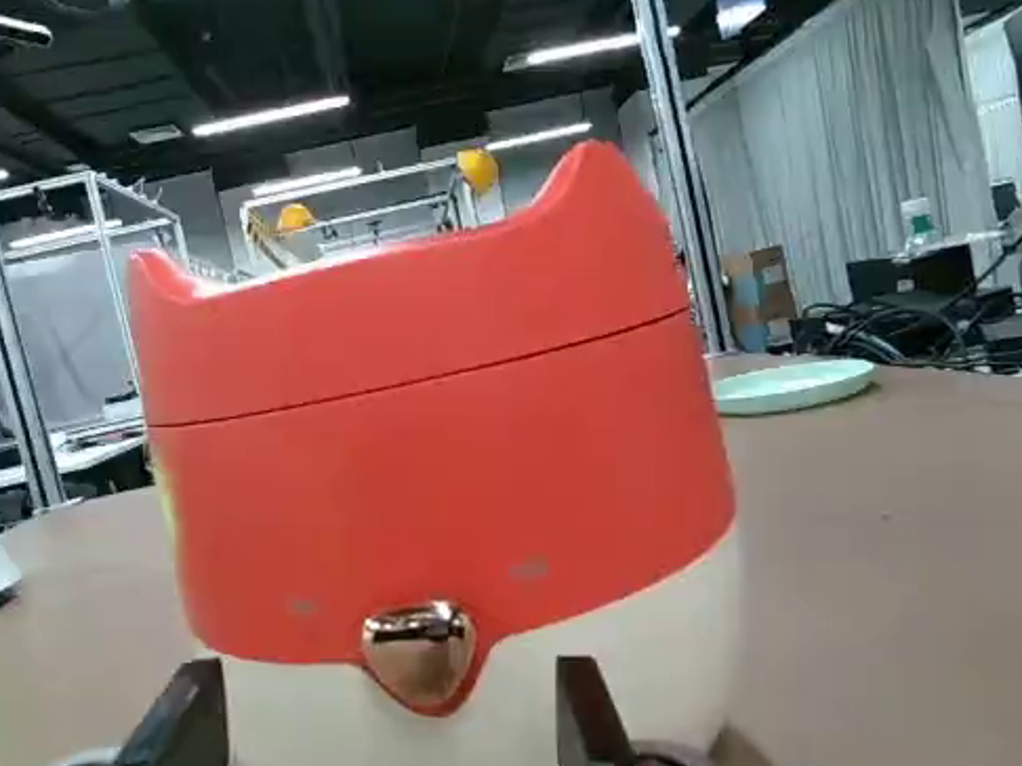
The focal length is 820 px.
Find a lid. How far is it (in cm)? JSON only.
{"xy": [575, 268], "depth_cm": 18.8}
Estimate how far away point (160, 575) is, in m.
0.69
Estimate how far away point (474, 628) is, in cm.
18.4
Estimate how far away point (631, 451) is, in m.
0.20
